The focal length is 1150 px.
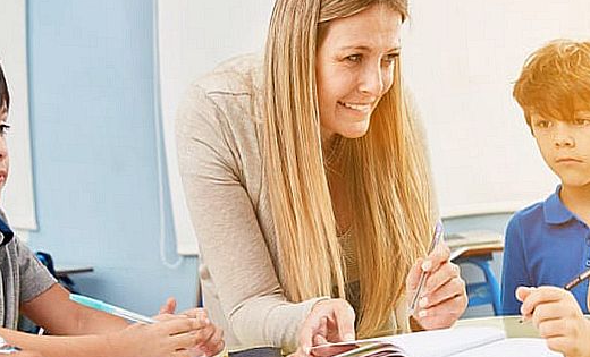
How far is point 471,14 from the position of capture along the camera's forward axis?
1.49 meters

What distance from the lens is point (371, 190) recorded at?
1.55 metres

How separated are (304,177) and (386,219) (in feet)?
0.41

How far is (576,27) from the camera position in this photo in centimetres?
146

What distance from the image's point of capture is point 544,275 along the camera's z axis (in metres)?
1.49

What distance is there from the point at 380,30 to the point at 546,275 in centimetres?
39

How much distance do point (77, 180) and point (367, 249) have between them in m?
0.40

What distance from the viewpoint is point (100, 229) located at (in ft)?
5.18

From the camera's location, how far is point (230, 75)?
155 cm

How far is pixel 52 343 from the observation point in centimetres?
148

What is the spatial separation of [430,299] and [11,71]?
64 centimetres

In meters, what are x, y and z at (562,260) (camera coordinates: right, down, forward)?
(0.35, 0.11, 1.47)

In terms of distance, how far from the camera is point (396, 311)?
5.03ft

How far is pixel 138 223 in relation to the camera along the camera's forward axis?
5.15 feet

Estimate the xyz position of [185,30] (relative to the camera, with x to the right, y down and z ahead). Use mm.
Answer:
(-146, -198, 1549)

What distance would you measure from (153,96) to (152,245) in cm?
20

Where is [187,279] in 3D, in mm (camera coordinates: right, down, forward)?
(-145, 137, 1572)

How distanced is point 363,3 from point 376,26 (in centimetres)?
3
